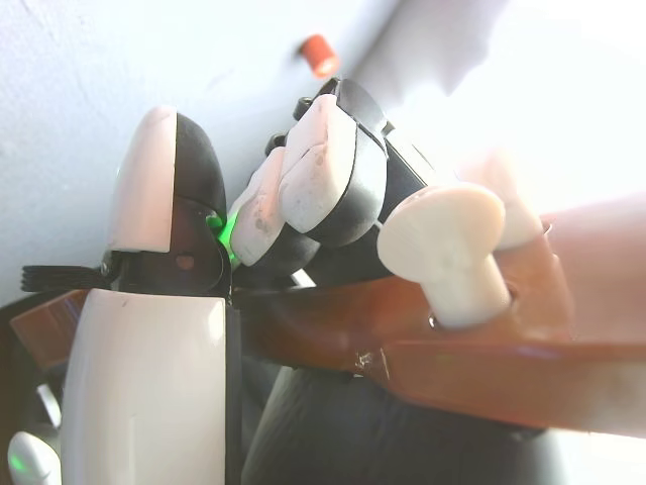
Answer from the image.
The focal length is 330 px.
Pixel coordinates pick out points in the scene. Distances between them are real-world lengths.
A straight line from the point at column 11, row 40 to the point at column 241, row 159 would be three hundred eighteen millimetres long.
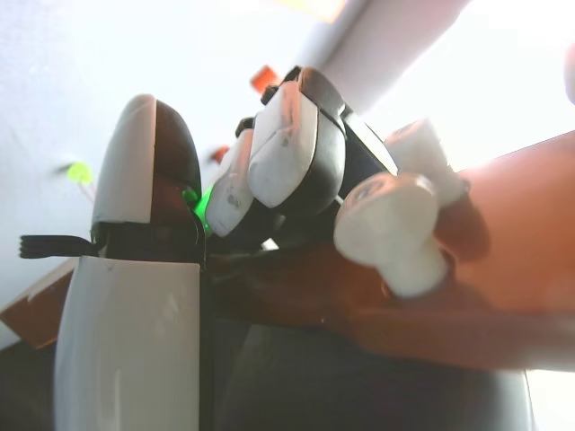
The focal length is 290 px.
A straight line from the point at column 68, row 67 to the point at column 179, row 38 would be eighty-three millimetres long.
